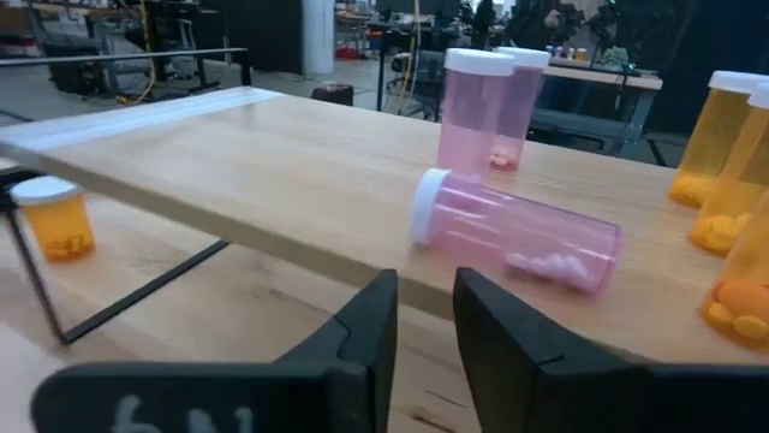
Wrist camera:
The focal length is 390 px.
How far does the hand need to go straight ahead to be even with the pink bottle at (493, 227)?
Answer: roughly 0.033 m
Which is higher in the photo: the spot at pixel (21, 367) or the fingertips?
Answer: the fingertips
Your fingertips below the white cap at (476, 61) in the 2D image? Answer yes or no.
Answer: yes
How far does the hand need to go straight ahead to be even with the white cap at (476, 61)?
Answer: roughly 0.060 m
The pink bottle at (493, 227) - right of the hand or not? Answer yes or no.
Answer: yes
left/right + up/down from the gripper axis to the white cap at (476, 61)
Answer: 0.022 m to the right; 0.060 m up
